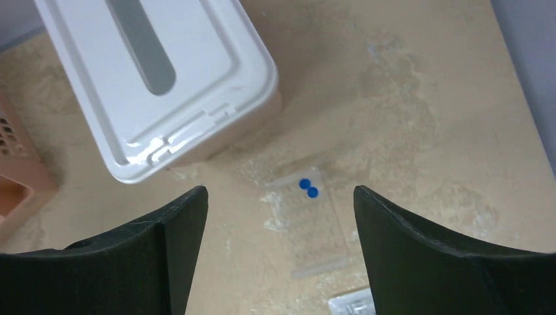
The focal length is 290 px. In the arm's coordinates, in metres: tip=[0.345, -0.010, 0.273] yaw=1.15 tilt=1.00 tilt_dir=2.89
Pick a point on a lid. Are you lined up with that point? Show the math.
Lid: pixel (170, 68)
Where the gripper would land, going straight down: (329, 187)
Error right in the image: about -0.144 m
Error up in the image: about 0.123 m
Image right, in the arm's axes = (cos(yaw), sin(yaw)) = (cos(1.15), sin(1.15)) = (0.408, 0.913)
Image up, in the arm's axes = (-sin(yaw), cos(yaw)) = (-0.913, 0.408)
Move = error right * image right + error up * image up = -0.144 * (0.408, 0.913) + 0.123 * (-0.913, 0.408) = (-0.171, -0.081) m
Goal = tip + move = (0.345, -0.010) + (-0.171, -0.081) = (0.174, -0.091) m
Distance to move = sqrt((-0.171)^2 + (-0.081)^2) = 0.189 m
Lined up (within 0.02 m)? 0.189 >= 0.02, so no
